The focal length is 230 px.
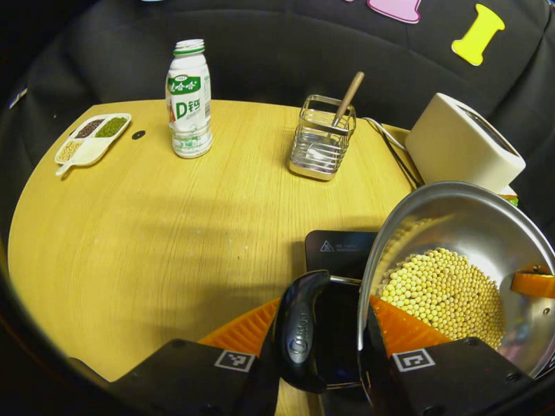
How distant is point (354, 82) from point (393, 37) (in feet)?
1.109

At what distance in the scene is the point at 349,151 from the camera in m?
0.386

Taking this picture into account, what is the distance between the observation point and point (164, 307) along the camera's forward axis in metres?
0.192

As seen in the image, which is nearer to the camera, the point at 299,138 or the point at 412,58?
the point at 299,138

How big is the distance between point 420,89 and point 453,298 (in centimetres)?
65.6

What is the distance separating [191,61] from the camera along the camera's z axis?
0.202 meters

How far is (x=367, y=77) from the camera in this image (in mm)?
475

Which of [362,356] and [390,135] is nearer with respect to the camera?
[362,356]

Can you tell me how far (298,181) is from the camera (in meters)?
0.325

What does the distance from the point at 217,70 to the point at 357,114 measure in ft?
1.412

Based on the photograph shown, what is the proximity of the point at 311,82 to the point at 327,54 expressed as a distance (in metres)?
0.098

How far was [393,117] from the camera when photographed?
57.6 centimetres

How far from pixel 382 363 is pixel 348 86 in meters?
0.647

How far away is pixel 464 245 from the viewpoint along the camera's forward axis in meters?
0.187

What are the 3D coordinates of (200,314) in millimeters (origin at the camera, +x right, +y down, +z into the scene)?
(-83, 121, 194)

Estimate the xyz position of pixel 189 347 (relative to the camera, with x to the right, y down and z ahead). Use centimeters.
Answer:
(-4.2, 6.7, 7.3)

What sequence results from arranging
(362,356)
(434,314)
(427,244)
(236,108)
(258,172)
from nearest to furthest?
(362,356) → (434,314) → (427,244) → (258,172) → (236,108)

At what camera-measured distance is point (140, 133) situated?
0.358m

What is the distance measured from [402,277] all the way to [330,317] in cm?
8.4

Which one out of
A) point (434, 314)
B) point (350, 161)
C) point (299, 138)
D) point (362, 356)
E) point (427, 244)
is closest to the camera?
point (362, 356)

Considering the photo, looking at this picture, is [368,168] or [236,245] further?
[368,168]

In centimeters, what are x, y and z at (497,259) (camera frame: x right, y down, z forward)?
(25.7, 7.8, 16.4)

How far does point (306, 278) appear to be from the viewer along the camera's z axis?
123 mm
